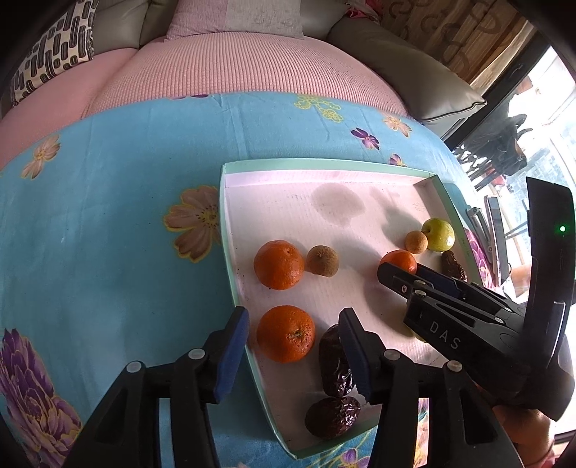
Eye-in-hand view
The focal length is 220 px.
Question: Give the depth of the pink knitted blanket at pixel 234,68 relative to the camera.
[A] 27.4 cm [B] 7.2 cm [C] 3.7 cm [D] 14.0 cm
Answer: [A]

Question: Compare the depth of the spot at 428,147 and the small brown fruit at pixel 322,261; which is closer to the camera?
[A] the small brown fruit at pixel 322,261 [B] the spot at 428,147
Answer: [A]

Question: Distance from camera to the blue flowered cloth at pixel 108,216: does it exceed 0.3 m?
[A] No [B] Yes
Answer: [A]

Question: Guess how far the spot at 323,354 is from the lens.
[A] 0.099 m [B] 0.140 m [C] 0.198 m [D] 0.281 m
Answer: [B]

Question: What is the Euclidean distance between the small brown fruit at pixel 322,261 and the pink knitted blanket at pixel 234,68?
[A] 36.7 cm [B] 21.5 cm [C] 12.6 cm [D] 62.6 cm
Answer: [A]

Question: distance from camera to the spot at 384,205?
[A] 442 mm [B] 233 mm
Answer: [B]

